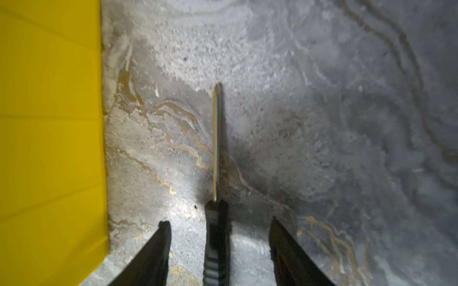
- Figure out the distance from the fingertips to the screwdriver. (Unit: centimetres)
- 1.4 cm
